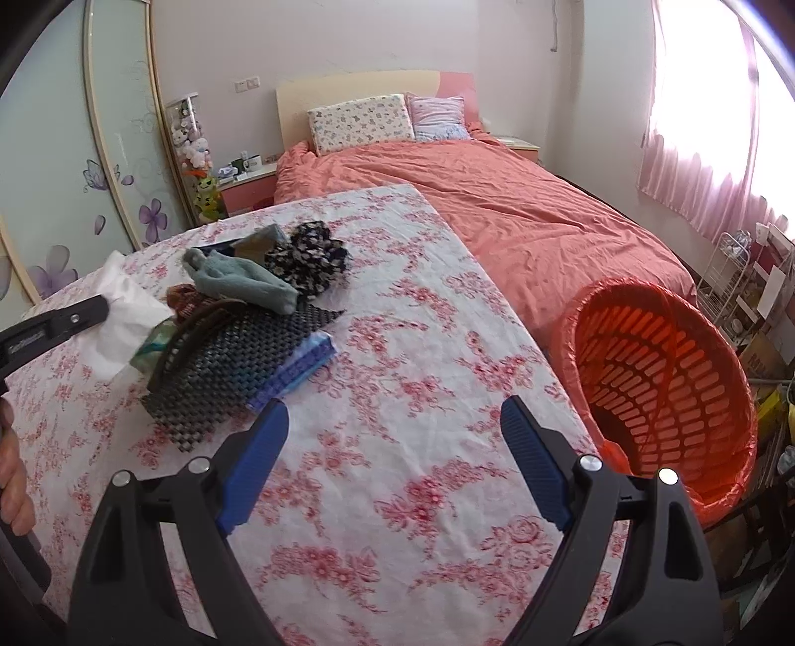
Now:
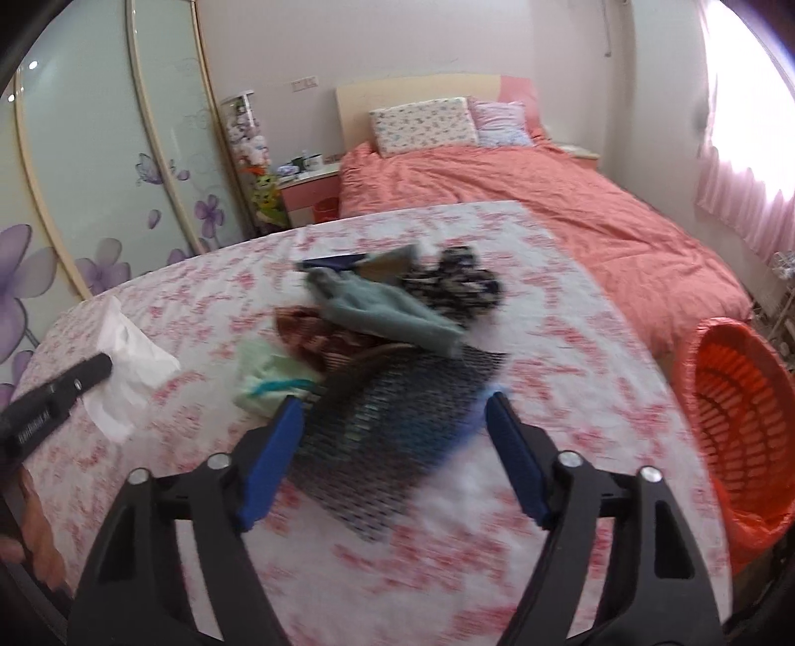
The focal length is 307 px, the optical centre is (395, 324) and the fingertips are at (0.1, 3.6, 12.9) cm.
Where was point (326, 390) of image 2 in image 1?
[182, 344]
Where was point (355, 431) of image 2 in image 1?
[198, 375]
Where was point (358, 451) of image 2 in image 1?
[200, 390]
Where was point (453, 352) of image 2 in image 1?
[289, 308]
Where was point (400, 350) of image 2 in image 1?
[236, 306]
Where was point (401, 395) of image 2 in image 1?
[239, 345]
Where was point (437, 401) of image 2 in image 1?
[266, 348]
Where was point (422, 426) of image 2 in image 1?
[250, 369]
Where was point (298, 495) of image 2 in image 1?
[165, 434]
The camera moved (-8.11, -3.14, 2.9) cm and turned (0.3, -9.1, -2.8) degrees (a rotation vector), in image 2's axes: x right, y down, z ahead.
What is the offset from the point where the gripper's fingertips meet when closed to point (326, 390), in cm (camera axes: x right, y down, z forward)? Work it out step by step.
Same point in image 1: (182, 344)
Lens distortion: too large to triangulate
Depth ≈ 16.6 cm
Right of the camera ≈ -3.9 cm
Down from the camera ≈ 3.7 cm
From the fingertips = (right, down, depth) - fingertips = (-3.9, 3.7, 16.6) - (0.1, 3.6, 12.9) = (-4.0, 0.1, 3.7) cm
Between the fingers? no
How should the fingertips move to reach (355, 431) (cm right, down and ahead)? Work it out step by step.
Same point in image 1: (198, 375)
Lens distortion: too large to triangulate
Depth ≈ 15.8 cm
Right of the camera ≈ -2.2 cm
Down from the camera ≈ 5.8 cm
From the fingertips = (right, down, depth) - fingertips = (-2.2, 5.8, 15.8) - (0.1, 3.6, 12.9) = (-2.3, 2.2, 2.9) cm
Between the fingers? no
